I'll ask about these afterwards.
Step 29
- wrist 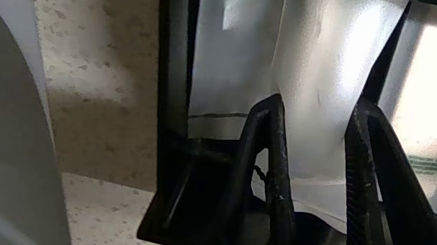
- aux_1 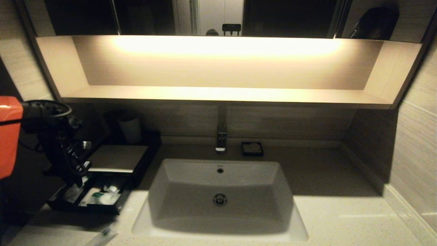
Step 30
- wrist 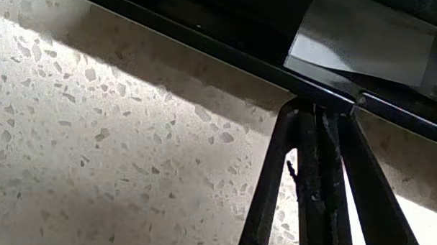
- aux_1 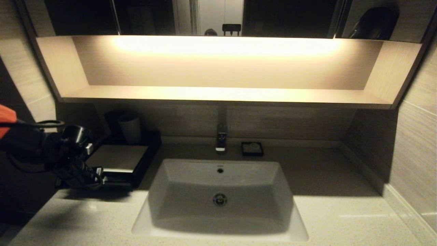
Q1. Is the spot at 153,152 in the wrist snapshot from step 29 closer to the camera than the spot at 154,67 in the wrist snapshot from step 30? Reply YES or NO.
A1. NO

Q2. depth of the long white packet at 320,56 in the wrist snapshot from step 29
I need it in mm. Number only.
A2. 121

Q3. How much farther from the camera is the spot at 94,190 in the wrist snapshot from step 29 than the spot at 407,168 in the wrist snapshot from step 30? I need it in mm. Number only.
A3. 85

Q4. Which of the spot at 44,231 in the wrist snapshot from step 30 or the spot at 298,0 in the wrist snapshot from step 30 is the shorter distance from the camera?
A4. spot at 298,0 in the wrist snapshot from step 30

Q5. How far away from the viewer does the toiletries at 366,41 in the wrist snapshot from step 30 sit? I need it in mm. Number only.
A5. 125

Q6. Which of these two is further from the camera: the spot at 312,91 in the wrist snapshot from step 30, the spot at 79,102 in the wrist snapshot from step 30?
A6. spot at 79,102 in the wrist snapshot from step 30

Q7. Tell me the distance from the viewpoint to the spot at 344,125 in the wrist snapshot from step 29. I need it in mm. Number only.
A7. 131

